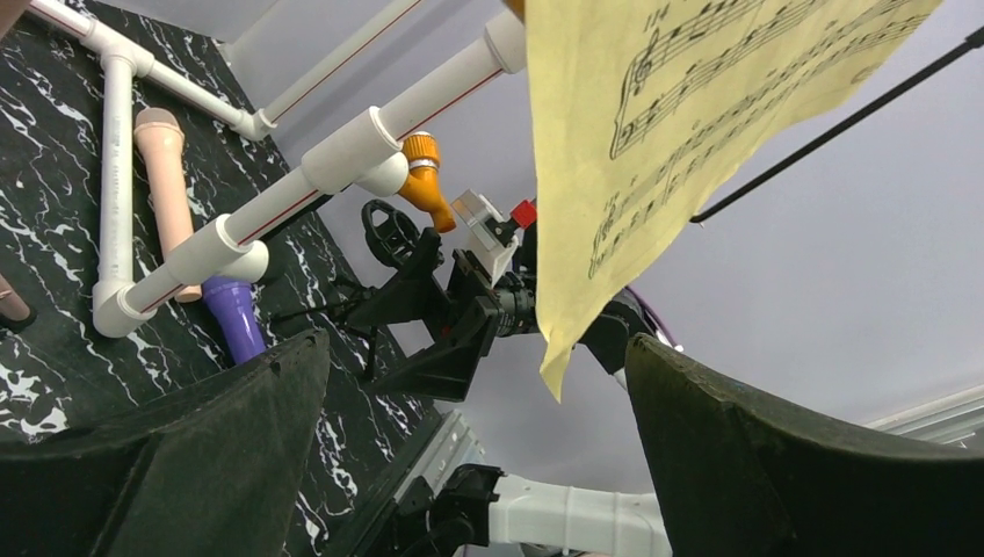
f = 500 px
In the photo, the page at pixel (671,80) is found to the right of the gripper.
